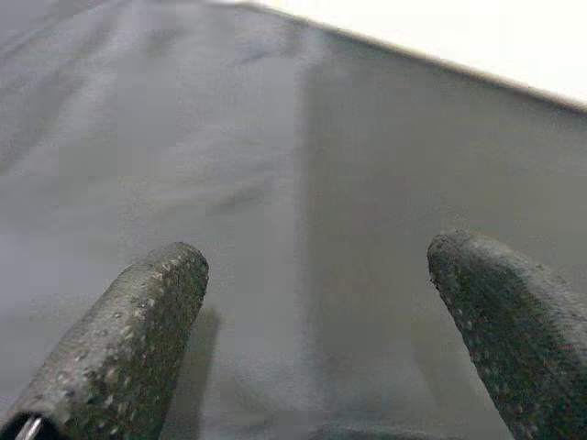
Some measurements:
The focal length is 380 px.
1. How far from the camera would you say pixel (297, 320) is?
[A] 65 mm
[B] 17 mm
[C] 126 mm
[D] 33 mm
C
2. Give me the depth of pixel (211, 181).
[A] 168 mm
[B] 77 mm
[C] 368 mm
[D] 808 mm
A
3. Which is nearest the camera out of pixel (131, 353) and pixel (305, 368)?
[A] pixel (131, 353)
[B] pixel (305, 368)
A
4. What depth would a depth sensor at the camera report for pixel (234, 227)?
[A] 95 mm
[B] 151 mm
B
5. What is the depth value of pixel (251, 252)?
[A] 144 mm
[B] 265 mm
A
